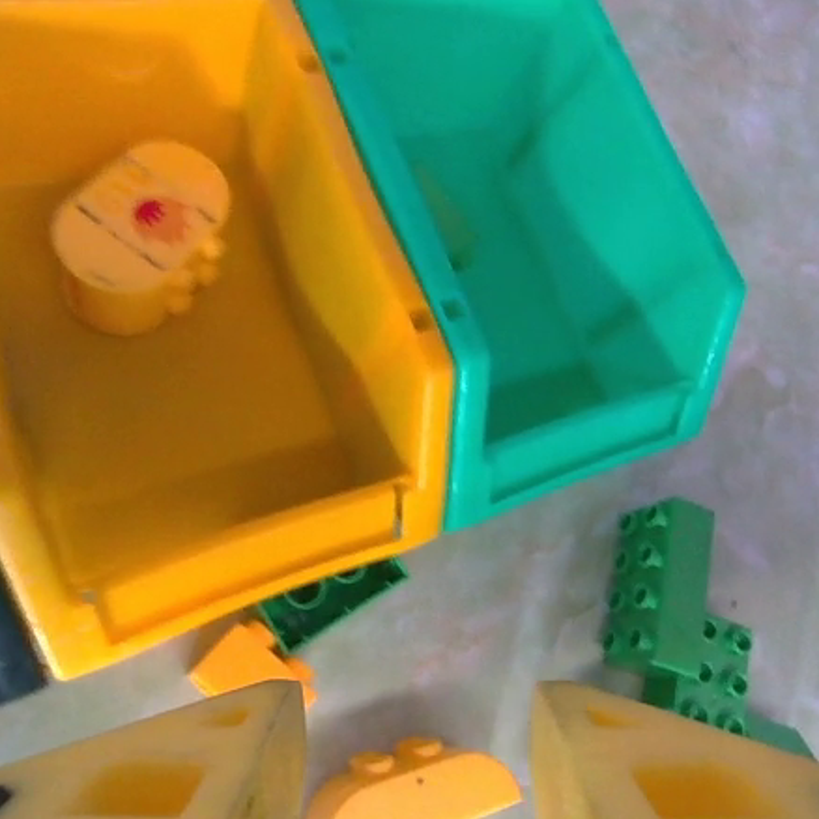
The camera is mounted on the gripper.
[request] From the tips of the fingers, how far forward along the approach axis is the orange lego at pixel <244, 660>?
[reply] Approx. 0.083 m.
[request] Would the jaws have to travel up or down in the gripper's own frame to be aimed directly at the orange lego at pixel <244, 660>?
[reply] Down.
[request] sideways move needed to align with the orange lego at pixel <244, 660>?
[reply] Left: 0.050 m.
